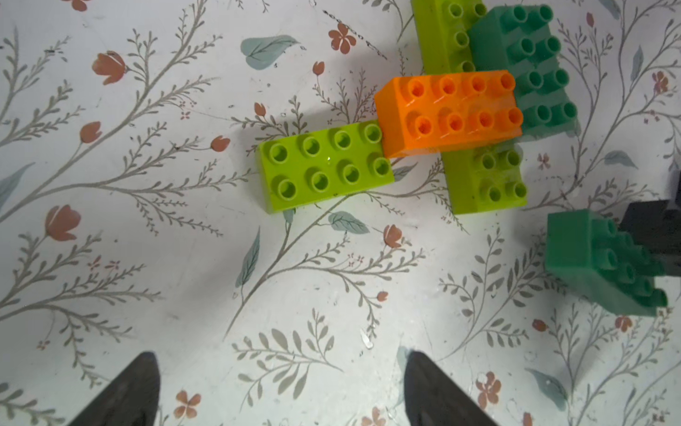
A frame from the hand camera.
**Question:** If I'm looking through this camera, how far away is the joined bricks at (x=446, y=112) in metres? A rough figure will do.
**Answer:** 0.16 meters

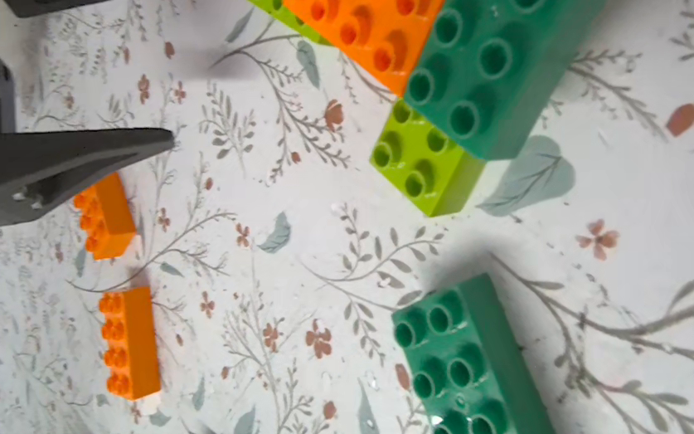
**Question:** If I'm looking through this camera, how far away is the loose dark green brick at (x=482, y=392) in metres? A rough figure will do.
**Answer:** 0.18 meters

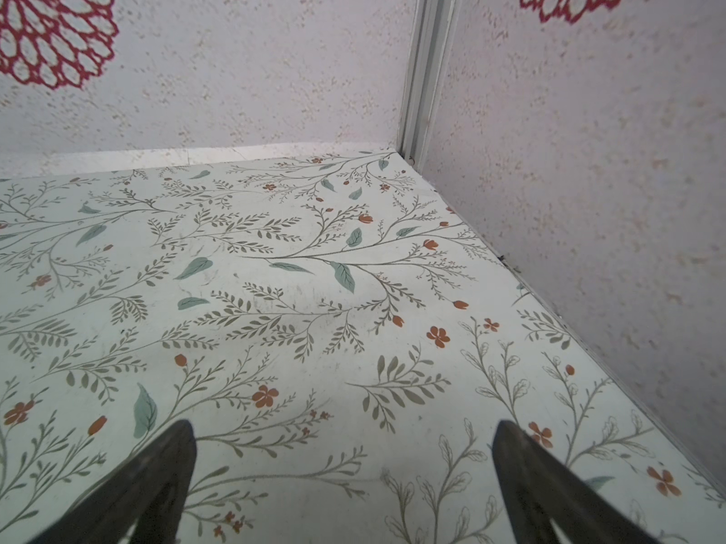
**Question:** If I'm looking through this camera, how far away is point (x=512, y=477) in metres? A rough figure will do.
**Answer:** 0.09 meters

